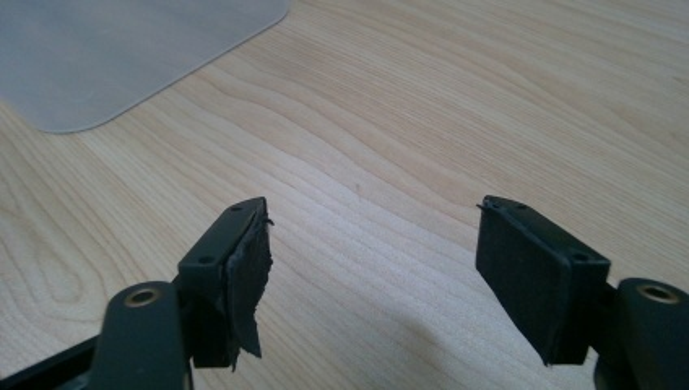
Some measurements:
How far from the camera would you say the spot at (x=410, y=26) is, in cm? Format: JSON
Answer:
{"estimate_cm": 23.9}
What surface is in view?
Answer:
It is a light surface with a wood grain pattern.
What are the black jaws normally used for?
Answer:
Gripping and holding objects
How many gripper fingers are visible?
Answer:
Two fingers
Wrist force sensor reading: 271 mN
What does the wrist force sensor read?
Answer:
The wrist force sensor reads 271 mN.
